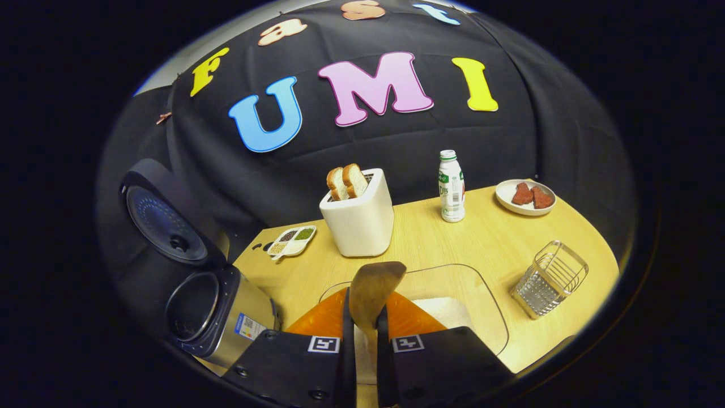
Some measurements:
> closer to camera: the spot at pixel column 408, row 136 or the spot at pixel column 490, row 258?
The spot at pixel column 490, row 258.
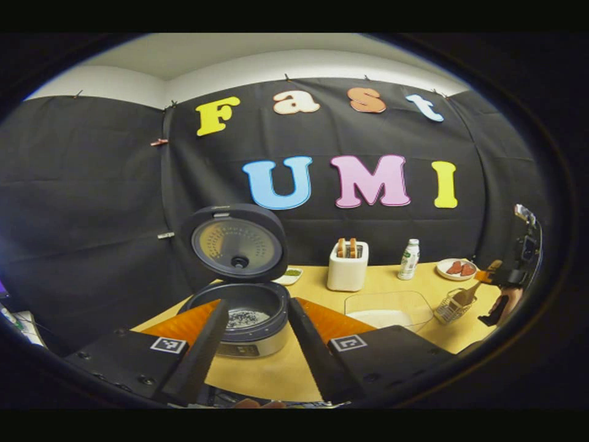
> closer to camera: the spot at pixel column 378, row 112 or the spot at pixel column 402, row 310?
The spot at pixel column 402, row 310.
